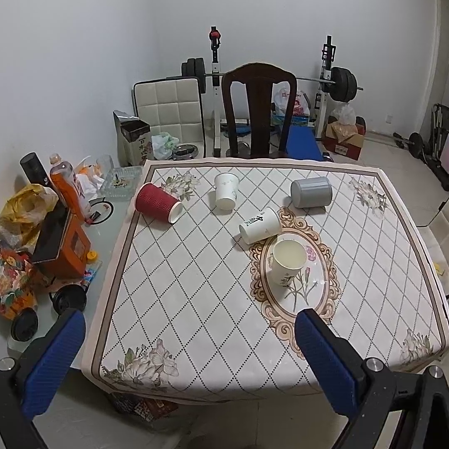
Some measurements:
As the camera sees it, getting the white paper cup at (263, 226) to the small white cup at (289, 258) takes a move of 0.9 in to the right, 2.6 in down and 3.9 in back.
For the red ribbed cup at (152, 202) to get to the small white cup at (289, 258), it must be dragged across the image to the right.
